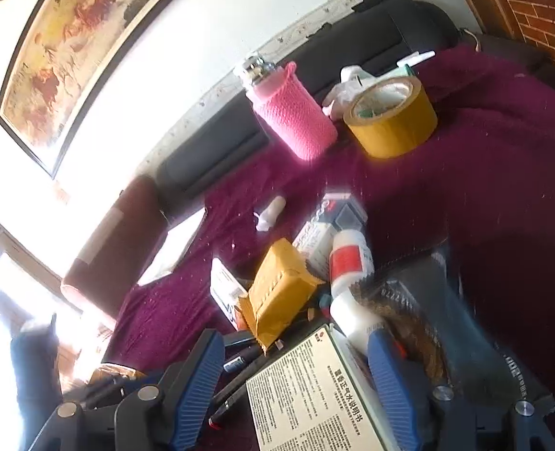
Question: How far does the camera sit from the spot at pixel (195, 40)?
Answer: approximately 1.37 meters

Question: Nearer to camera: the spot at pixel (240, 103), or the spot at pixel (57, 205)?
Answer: the spot at pixel (240, 103)

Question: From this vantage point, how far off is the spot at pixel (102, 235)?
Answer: approximately 1.46 meters

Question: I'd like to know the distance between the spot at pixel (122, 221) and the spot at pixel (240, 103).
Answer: approximately 0.95 meters

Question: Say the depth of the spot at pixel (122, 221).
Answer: approximately 1.59 meters

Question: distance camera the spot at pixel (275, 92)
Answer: approximately 0.39 meters

